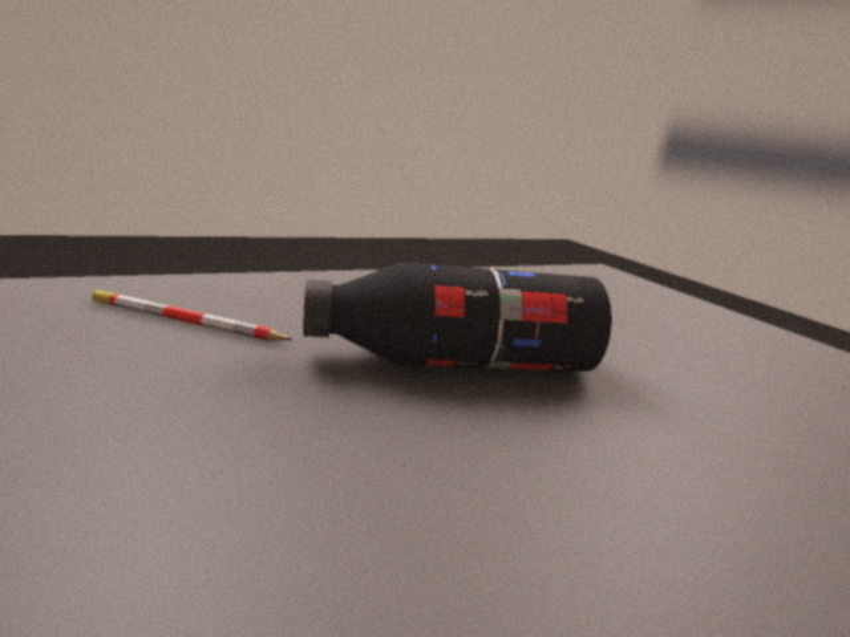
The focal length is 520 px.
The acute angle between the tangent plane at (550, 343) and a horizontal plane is 86 degrees.
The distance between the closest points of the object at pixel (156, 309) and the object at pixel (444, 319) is 1.3 cm.
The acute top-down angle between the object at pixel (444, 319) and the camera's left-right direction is 8 degrees.
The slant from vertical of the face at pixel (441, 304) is 31 degrees.
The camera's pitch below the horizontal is 20 degrees.
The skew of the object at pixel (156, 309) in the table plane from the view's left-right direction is 16 degrees.
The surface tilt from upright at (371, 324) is 1 degree.
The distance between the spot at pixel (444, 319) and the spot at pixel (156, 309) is 17.3 cm.
